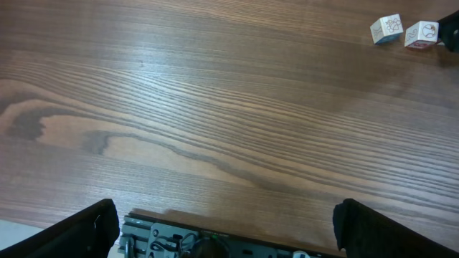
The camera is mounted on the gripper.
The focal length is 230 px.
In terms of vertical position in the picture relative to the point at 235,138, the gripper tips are further down.
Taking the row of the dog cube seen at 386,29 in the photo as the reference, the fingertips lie below it.
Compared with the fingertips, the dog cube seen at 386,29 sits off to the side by 0.24 m right.
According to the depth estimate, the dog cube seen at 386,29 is 0.36 m from the camera.
